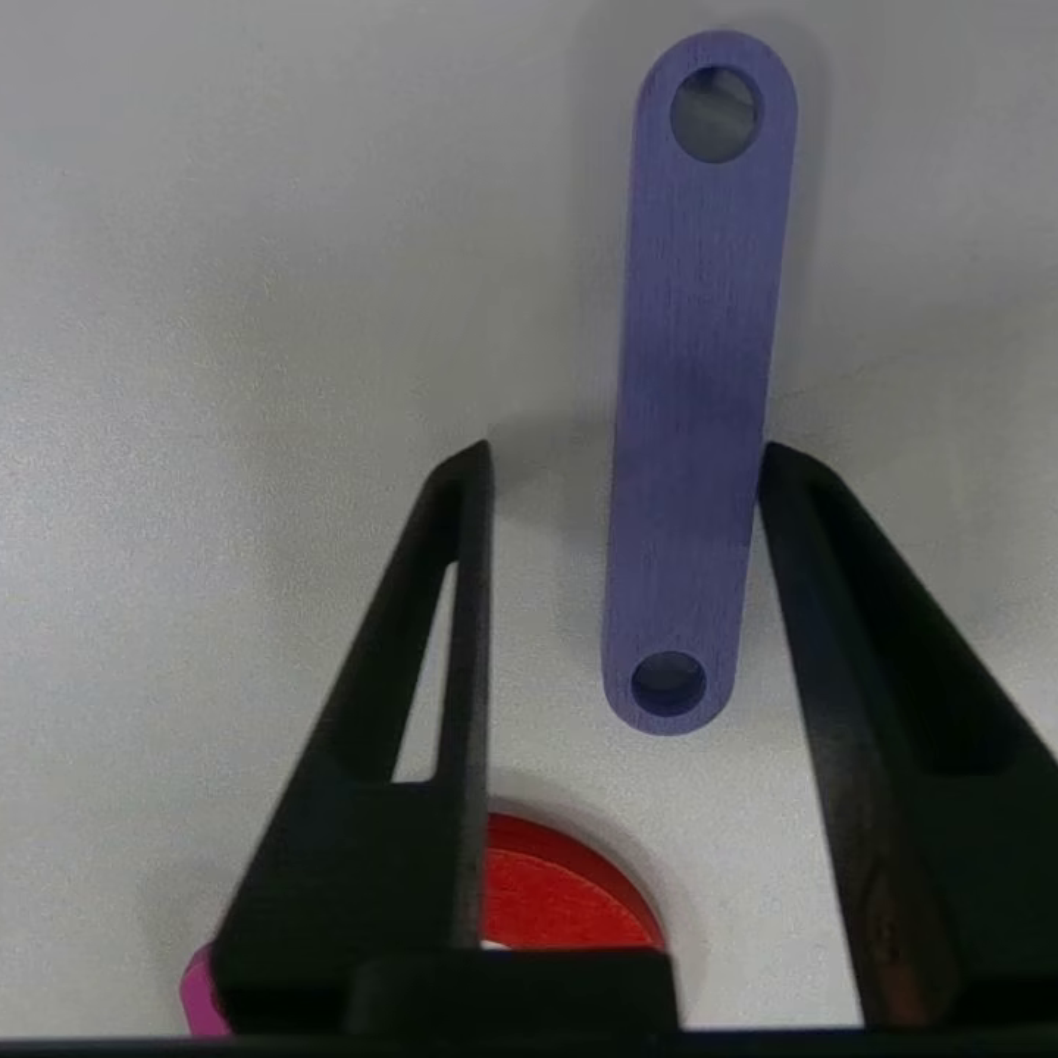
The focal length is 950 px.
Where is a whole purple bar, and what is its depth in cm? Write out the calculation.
Location: (710, 178)
Endpoints: (619, 375), (766, 390)
Size in the image = √((766 - 619)² + (390 - 375)²) = 148 px
Physical size ≈ 1.7 cm
Distance = focal length · physical size / size in the image = 950 · 1.7 / 148 = 10.9 cm
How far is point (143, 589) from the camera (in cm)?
13.3
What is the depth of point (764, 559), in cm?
13.0
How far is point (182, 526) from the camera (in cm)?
13.0
